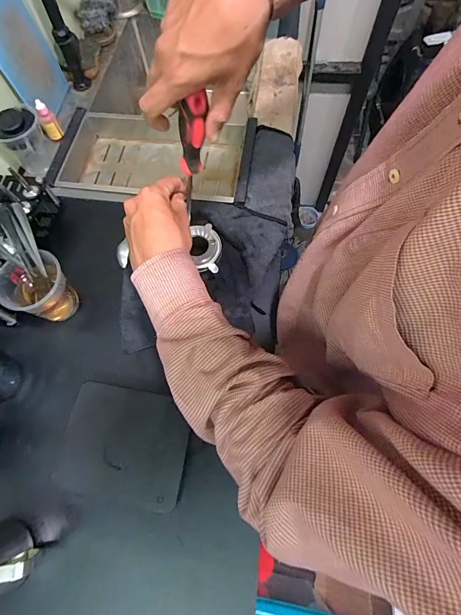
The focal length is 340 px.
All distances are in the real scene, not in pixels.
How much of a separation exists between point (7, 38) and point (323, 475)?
2.590 feet

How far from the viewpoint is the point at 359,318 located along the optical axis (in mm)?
263

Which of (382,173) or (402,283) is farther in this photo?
(382,173)

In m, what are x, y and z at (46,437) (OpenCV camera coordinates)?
(-0.248, 0.171, 0.463)

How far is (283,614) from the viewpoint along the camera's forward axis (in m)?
0.802

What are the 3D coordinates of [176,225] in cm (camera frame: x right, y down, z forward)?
(-5.8, -8.9, 35.6)

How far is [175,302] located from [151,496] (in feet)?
0.852

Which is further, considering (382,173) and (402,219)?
(382,173)

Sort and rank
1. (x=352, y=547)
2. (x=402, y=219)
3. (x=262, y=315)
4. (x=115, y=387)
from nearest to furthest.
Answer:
(x=352, y=547), (x=402, y=219), (x=115, y=387), (x=262, y=315)

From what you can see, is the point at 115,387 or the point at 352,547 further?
the point at 115,387

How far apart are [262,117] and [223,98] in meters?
0.417

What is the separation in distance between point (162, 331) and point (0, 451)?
1.081 ft

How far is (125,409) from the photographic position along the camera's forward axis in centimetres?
45.2

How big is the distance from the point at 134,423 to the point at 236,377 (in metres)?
0.218

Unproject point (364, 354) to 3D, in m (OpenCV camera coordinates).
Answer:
(0.101, 0.034, 0.270)

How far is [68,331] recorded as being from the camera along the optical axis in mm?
527

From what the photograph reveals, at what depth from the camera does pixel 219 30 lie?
0.816 ft

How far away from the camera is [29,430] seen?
0.468 m

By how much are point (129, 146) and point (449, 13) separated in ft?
5.648

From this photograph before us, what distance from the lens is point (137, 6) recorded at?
0.803 m

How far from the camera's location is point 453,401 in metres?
0.202

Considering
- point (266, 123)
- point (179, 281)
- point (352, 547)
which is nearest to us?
point (352, 547)

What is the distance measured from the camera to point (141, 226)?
1.154ft
